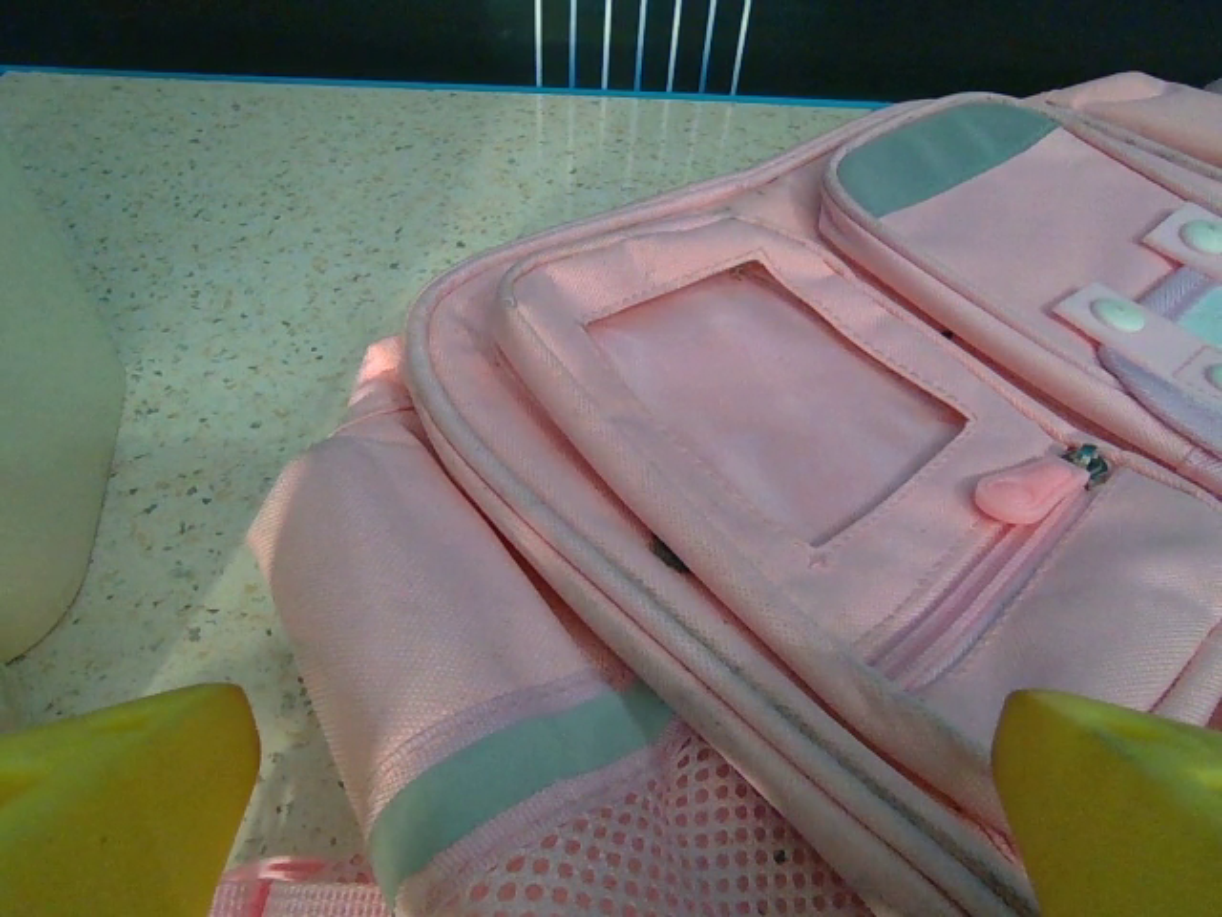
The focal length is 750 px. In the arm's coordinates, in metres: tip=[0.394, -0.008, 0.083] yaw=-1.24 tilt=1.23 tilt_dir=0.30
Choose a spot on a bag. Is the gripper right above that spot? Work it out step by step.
Bag: at (816, 524)
Where the gripper would land: (607, 801)
Error right in the picture ≈ 0.041 m
Error up in the picture ≈ 0.056 m
Picture right, in the arm's axes = (cos(yaw), sin(yaw)) = (cos(-1.24), sin(-1.24)) = (0.325, -0.946)
Picture up, in the arm's axes = (-sin(yaw), cos(yaw)) = (0.946, 0.325)
Move = error right * picture right + error up * picture up = 0.041 * (0.325, -0.946) + 0.056 * (0.946, 0.325) = (0.066, -0.021) m
Goal = tip + move = (0.394, -0.008) + (0.066, -0.021) = (0.460, -0.029) m
Distance to move = sqrt(0.066^2 + (-0.021)^2) = 0.069 m
Lined up (within 0.02 m)? 0.069 >= 0.02, so no
